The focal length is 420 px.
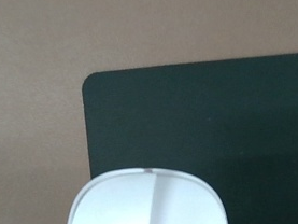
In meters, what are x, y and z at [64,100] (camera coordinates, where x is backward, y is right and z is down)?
(-0.277, -0.054, -0.007)

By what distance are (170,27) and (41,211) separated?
0.15 metres

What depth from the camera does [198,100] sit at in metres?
0.26

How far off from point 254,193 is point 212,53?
9.1 centimetres

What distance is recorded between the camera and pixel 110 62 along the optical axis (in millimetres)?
272

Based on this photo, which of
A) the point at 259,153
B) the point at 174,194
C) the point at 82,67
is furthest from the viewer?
the point at 82,67

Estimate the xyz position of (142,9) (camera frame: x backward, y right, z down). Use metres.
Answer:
(-0.268, -0.004, -0.064)

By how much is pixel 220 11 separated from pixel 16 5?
0.429 ft

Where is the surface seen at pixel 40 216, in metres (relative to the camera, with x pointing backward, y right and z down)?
(-0.280, -0.073, 0.071)

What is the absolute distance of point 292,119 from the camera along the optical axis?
251 mm

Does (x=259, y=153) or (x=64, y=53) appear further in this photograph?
(x=64, y=53)

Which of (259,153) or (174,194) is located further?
(259,153)

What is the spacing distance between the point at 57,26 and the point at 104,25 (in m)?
0.03

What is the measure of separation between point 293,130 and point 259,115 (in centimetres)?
2.2

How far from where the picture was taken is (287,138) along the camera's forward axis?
0.25 meters

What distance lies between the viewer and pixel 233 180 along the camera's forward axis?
0.26 m

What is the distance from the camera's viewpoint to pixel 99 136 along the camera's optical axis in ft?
0.89

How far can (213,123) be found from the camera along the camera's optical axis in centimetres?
25.9

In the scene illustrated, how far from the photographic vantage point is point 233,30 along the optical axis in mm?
259

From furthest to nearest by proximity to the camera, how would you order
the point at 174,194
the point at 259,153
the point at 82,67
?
the point at 82,67 > the point at 259,153 > the point at 174,194

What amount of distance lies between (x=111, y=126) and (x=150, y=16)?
7.3 centimetres

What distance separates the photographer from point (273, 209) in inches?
9.94
